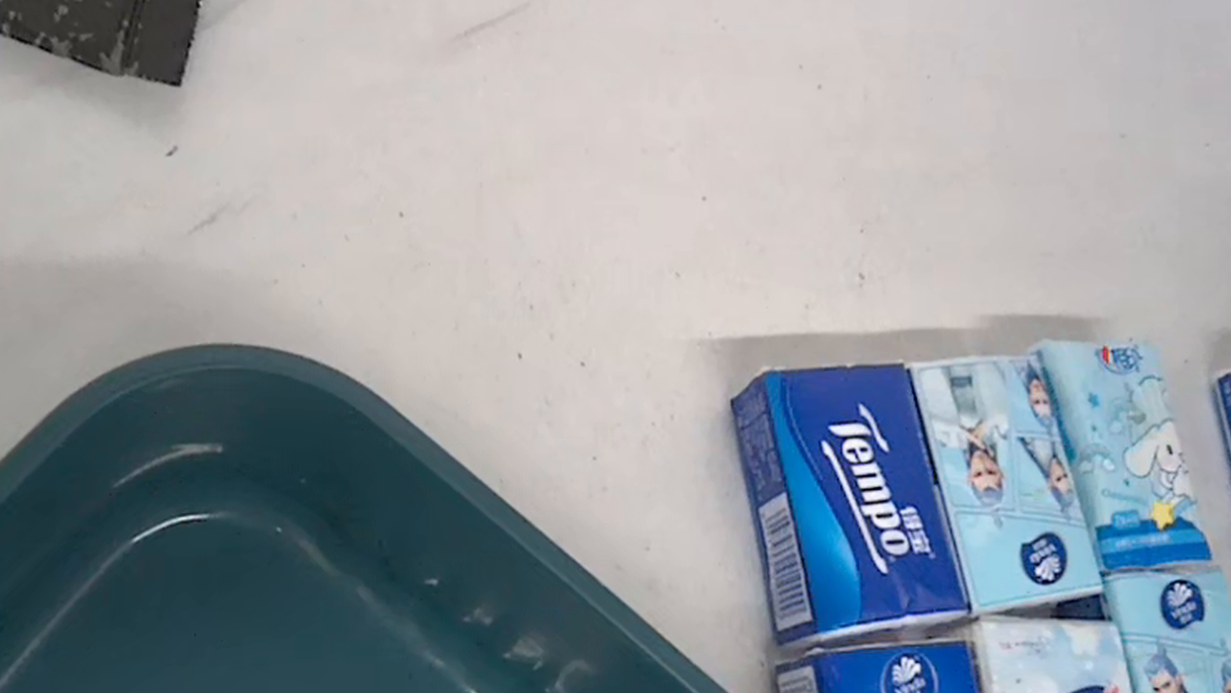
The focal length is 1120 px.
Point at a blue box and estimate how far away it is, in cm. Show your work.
Position in the image: (833, 441)
Opposite edges: (824, 370), (872, 628)
Apparent size = √((872 - 824)² + (628 - 370)²) = 262 px
Actual size ≈ 7.0 cm
Depth = focal length · actual size / apparent size = 1120 · 7.0 / 262 = 29.9 cm
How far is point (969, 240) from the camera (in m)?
0.40
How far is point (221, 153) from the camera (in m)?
0.31
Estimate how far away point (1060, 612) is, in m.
0.34
